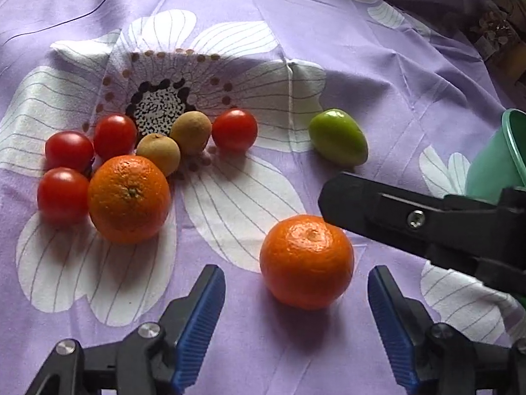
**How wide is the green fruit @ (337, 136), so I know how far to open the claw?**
~0.031m

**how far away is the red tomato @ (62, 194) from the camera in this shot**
~0.110m

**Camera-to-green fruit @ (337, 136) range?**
~0.193m

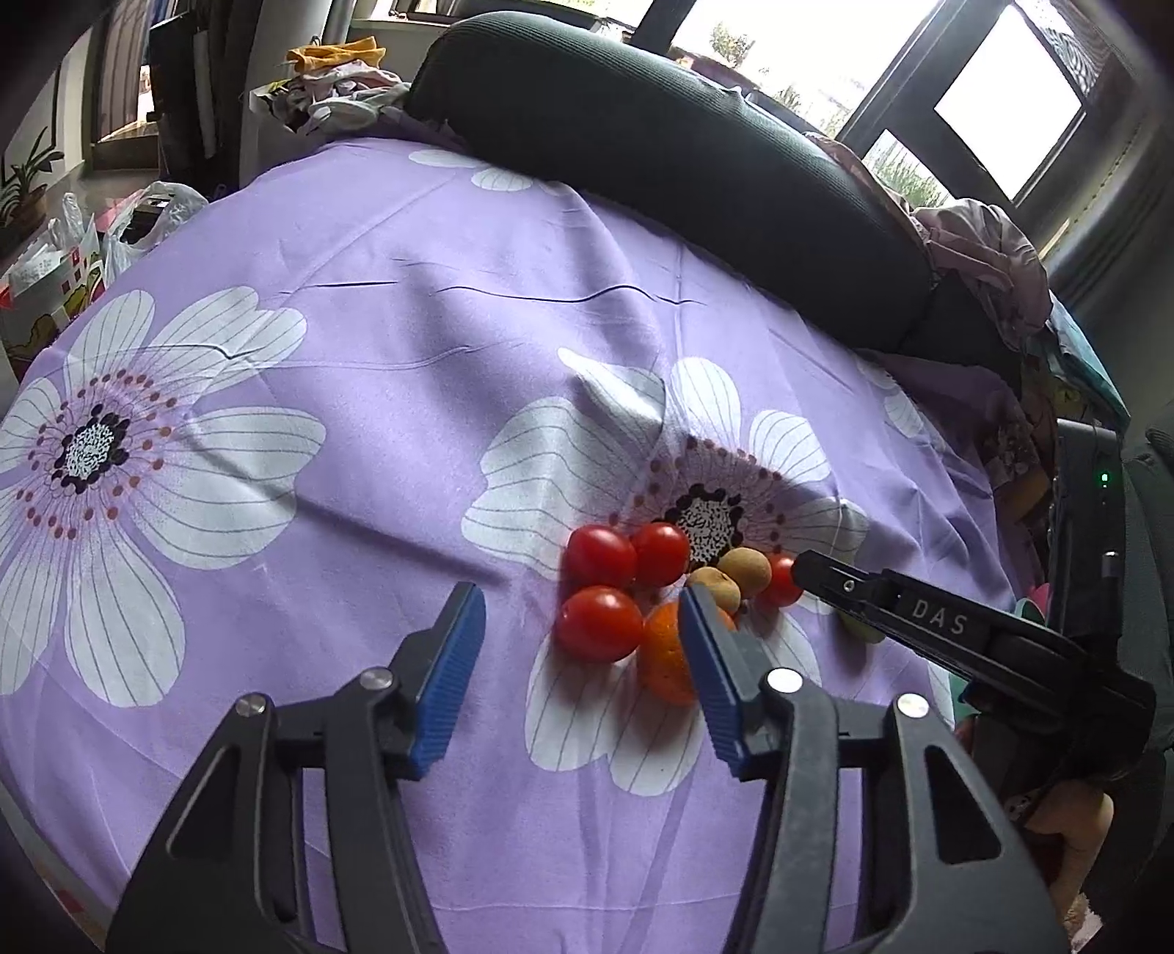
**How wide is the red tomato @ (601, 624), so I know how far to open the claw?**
~0.032m

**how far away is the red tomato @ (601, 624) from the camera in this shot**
~0.153m

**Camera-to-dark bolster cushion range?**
~0.375m

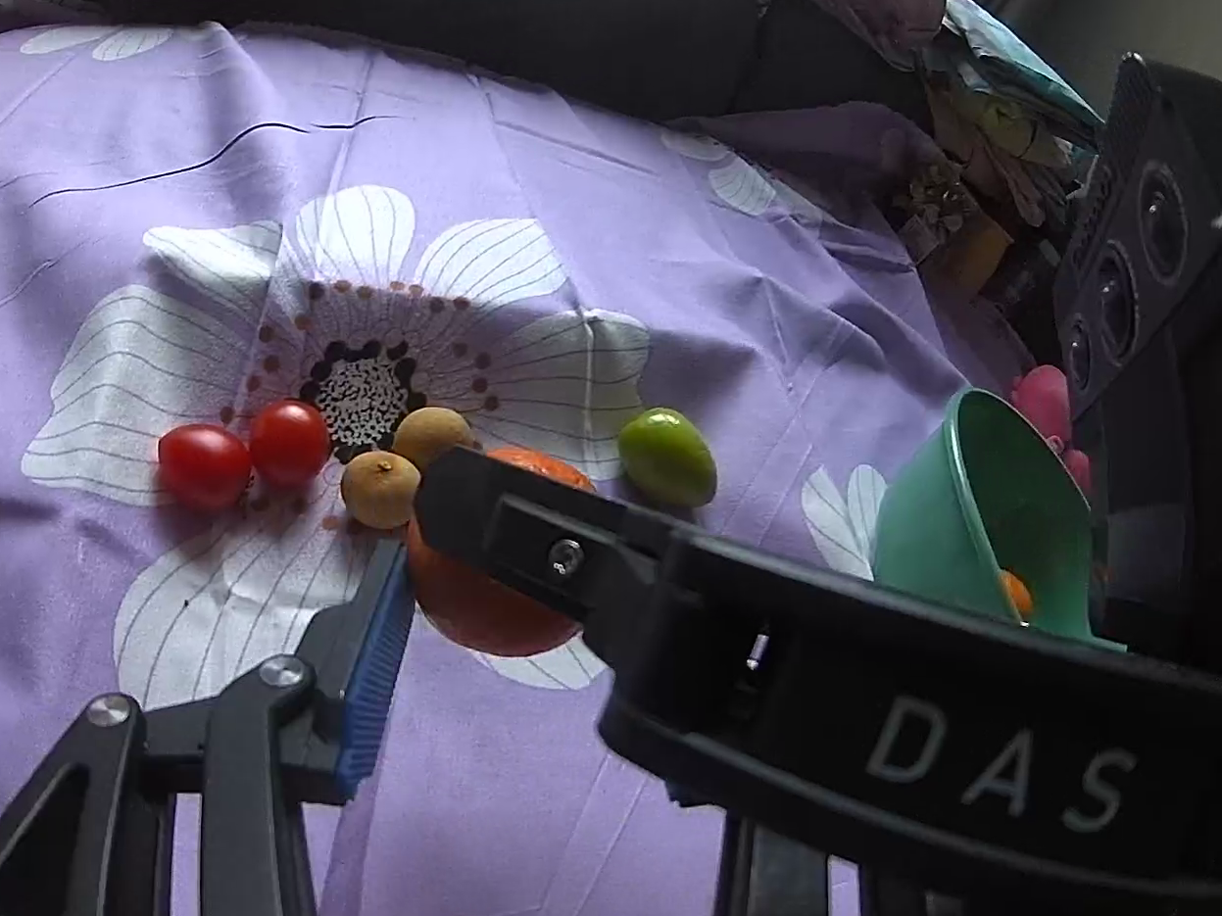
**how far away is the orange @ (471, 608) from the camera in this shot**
~0.104m

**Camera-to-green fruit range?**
~0.224m

